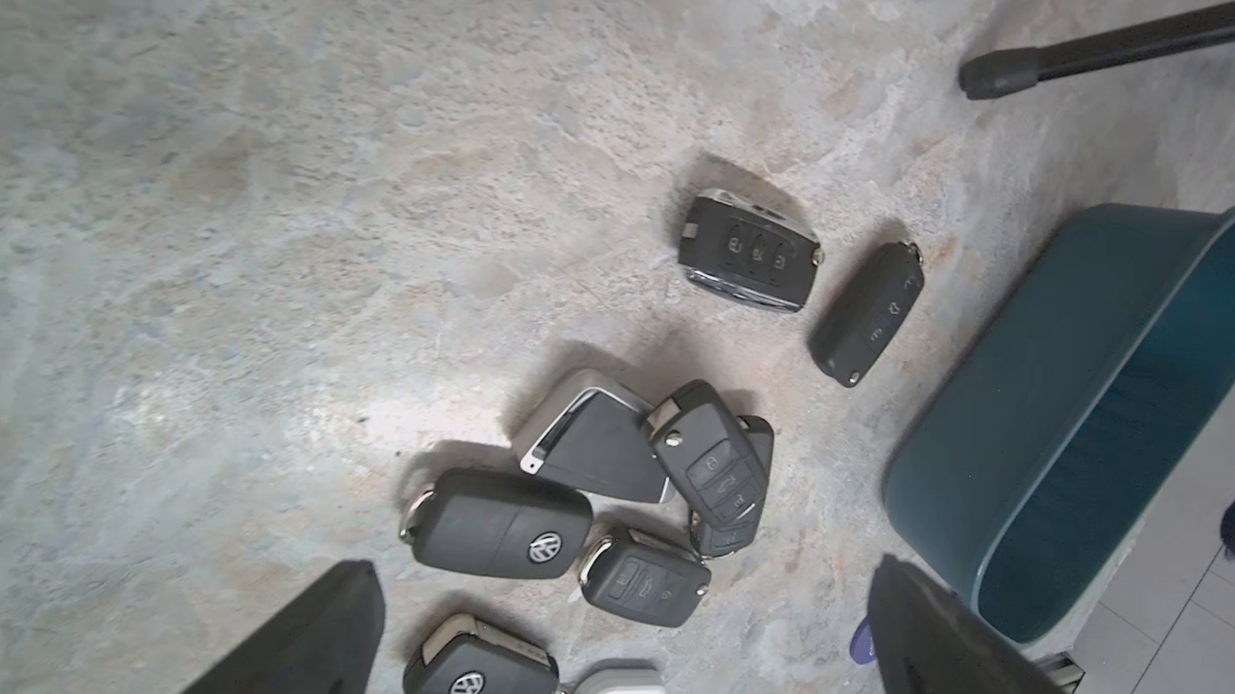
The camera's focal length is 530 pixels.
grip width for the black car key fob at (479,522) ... 3.5 cm.
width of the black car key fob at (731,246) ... 3.3 cm.
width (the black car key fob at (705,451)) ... 3.2 cm.
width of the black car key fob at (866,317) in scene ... 2.9 cm.
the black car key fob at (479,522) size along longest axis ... 6.5 cm.
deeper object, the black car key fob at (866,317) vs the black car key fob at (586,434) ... The black car key fob at (866,317).
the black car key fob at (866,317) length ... 6.7 cm.
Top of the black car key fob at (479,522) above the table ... 1.7 cm.
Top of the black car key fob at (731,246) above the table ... 2.1 cm.
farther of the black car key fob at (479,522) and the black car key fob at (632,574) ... The black car key fob at (632,574).
